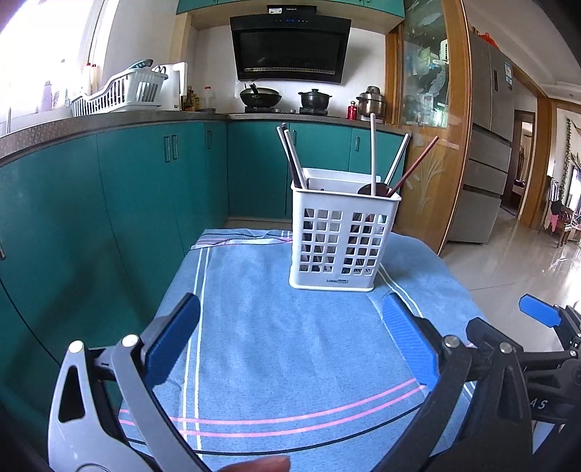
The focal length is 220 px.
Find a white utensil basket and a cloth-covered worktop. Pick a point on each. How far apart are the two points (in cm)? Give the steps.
White utensil basket: at (343, 241), depth ~ 29.9 cm
Cloth-covered worktop: at (272, 344), depth ~ 24.5 cm
Gap in the image plane ~ 15.5 cm
Depth gap = 29.9 - 24.5 = 5.4 cm
Total distance = sqrt(gap in the image plane**2 + depth gap**2) = sqrt(15.5**2 + 5.4**2) = 16.4 cm
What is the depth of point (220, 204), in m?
1.420
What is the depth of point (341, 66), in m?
1.448
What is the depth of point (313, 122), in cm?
134.1
